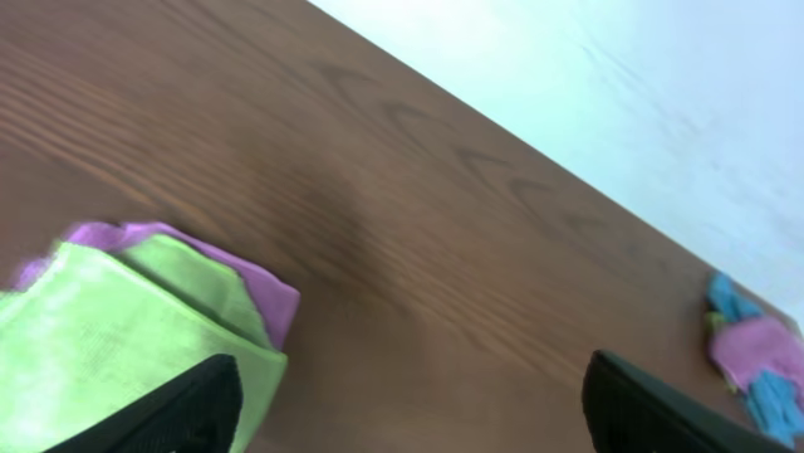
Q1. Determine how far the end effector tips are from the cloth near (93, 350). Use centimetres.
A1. 20.7 centimetres

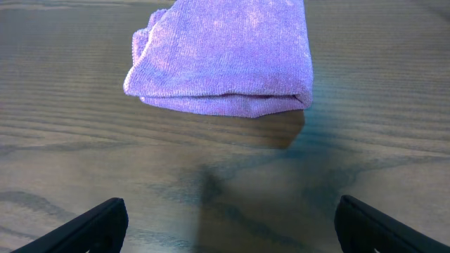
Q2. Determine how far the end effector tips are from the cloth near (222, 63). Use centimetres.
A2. 12.1 centimetres

